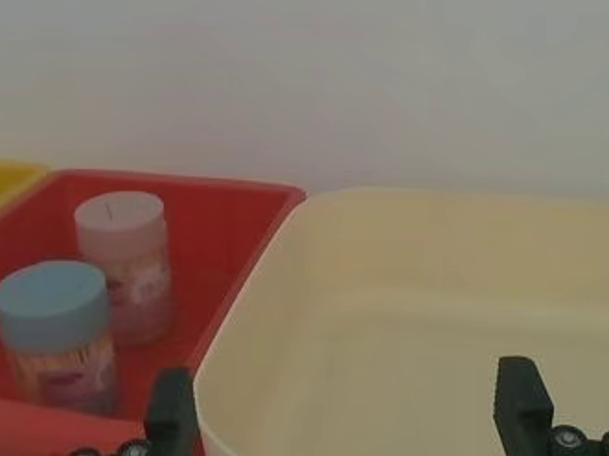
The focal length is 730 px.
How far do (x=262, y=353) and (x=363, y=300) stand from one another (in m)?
0.097

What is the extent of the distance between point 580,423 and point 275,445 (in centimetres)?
14.7

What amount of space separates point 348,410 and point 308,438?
0.027m

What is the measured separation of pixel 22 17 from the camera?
1.665ft

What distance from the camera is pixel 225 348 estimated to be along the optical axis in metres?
0.305

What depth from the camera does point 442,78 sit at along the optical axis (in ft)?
1.457

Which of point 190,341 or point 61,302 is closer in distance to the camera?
point 61,302

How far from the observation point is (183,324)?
0.419 meters

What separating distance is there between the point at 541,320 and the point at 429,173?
4.84 inches

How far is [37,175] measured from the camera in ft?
1.535

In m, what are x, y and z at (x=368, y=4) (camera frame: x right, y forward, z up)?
(0.039, 0.437, 0.135)

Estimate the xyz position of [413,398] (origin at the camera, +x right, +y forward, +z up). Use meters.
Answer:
(0.055, 0.366, -0.086)

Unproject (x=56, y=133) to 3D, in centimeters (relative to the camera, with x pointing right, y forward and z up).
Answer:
(-18.5, 54.0, 7.1)

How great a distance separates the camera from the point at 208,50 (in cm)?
48.1

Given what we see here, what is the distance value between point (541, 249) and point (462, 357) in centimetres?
7.5

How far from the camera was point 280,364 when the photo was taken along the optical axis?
1.216ft

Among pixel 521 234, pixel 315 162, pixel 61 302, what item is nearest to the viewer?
pixel 61 302

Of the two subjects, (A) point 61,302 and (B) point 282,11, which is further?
(B) point 282,11

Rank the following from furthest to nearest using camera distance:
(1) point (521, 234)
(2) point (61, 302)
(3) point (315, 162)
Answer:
(3) point (315, 162) → (1) point (521, 234) → (2) point (61, 302)

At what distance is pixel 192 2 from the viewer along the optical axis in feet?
1.539

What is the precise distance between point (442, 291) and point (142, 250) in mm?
172

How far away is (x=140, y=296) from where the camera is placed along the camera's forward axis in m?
0.380

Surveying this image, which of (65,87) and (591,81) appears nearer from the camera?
(591,81)
